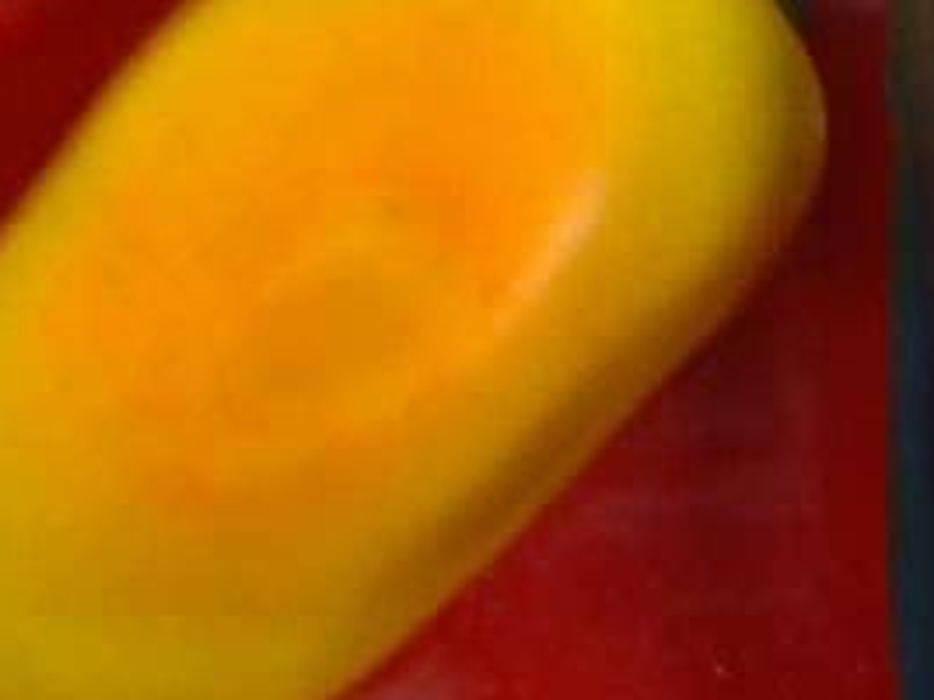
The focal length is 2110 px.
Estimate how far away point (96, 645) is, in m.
0.217
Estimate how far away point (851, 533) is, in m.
0.264
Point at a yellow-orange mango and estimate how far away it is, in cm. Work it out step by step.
Pixel: (442, 173)
Edge pixels: (91, 108), (519, 526)
Size in the image = sqrt((519 - 91)**2 + (526 - 108)**2) = 598 px
Physical size ~ 6.0 cm
Depth = focal length * physical size / size in the image = 2110 * 6.0 / 598 = 21.2 cm
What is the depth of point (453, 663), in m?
0.263
